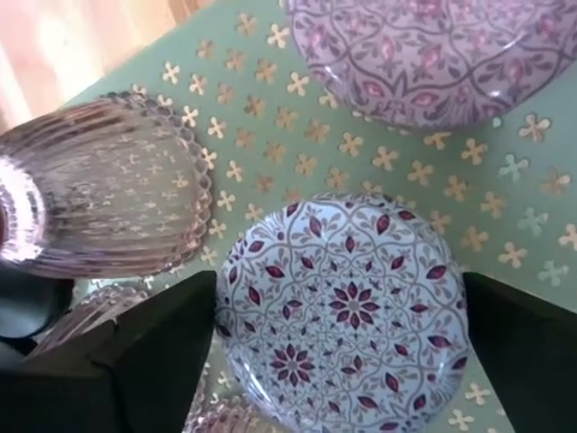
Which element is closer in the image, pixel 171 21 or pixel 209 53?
pixel 209 53

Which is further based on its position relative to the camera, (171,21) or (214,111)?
(171,21)

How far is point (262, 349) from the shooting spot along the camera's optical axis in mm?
88

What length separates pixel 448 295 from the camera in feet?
0.248

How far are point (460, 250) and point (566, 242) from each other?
24 mm

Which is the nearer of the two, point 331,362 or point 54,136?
point 331,362

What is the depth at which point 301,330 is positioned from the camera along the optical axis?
8.5 cm

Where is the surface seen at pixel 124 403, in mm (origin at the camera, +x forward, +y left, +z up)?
(63, 26, -30)

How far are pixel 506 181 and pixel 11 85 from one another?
1.191 ft

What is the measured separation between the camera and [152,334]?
7.2 cm

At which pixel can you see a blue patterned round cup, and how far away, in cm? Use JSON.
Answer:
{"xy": [345, 306], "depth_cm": 8.2}

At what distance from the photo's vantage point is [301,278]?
0.278ft

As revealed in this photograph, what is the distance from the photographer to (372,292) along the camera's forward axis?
0.262 feet

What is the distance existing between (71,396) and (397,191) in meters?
0.081

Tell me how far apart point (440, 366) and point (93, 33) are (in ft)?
1.016

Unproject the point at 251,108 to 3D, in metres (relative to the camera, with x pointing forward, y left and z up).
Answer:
(0.108, 0.010, 0.030)

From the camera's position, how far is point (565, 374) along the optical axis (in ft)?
0.220

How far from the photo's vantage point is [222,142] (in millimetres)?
113
